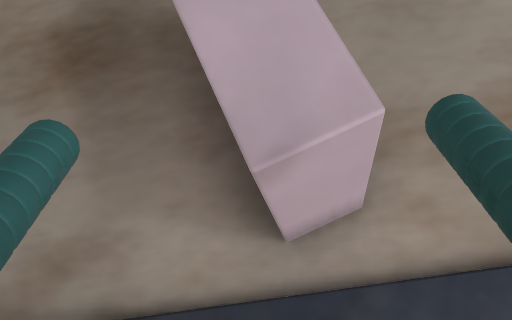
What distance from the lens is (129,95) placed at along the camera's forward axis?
0.352m

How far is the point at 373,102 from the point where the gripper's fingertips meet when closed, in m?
0.067

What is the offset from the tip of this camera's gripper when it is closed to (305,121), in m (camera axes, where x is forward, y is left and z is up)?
(0.038, -0.018, 0.031)

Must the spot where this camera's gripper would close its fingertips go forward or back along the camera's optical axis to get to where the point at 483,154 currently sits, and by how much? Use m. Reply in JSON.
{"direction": "back", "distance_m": 0.042}

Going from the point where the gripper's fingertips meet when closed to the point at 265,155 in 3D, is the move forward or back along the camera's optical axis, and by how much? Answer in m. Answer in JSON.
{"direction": "forward", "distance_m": 0.035}

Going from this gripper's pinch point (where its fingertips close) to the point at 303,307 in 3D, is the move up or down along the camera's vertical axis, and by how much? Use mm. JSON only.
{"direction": "down", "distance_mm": 71}

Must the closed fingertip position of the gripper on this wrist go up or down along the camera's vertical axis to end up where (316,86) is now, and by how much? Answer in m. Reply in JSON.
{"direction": "up", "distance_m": 0.045}

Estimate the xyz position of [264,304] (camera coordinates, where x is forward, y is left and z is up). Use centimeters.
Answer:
(27.0, -0.5, -8.7)

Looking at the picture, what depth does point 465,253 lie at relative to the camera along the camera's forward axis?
0.894 ft

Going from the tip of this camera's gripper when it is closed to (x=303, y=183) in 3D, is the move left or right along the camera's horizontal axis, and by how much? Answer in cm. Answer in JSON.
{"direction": "right", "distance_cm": 2.1}

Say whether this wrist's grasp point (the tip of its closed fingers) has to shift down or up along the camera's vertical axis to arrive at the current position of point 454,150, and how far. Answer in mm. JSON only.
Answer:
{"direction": "up", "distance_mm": 19}

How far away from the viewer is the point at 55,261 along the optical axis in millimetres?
312

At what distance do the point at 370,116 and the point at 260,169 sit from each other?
0.045 m

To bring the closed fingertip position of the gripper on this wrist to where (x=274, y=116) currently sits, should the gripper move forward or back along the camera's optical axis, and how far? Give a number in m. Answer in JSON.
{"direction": "forward", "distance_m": 0.040}

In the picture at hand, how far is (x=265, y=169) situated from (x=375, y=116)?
1.77 inches

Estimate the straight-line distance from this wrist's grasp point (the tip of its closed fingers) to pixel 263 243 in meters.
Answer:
0.170

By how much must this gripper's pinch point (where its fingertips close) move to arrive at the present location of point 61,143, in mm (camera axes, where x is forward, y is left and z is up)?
(-24, 46, 20)

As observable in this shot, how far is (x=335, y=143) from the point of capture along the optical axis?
17.1 cm

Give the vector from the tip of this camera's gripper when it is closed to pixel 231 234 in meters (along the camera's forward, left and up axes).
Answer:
(0.171, 0.017, -0.033)

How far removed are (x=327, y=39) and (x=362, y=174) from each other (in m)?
0.076
